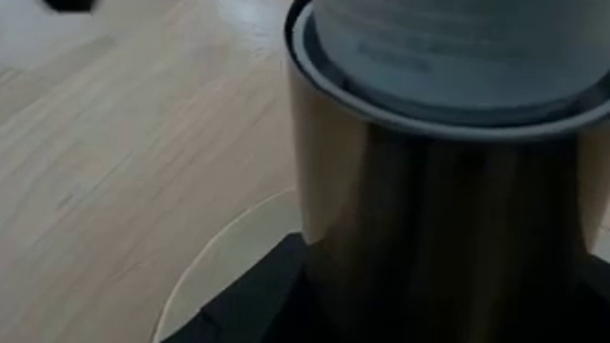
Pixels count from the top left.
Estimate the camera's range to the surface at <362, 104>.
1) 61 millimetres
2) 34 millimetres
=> 1) 61 millimetres
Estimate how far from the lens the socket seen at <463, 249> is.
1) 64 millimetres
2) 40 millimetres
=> 1) 64 millimetres
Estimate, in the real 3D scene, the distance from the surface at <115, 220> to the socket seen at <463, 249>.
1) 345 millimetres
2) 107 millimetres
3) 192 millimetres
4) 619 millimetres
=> 2) 107 millimetres
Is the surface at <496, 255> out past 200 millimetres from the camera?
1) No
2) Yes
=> 1) No
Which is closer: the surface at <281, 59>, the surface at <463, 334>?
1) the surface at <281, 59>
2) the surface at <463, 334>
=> 2) the surface at <463, 334>
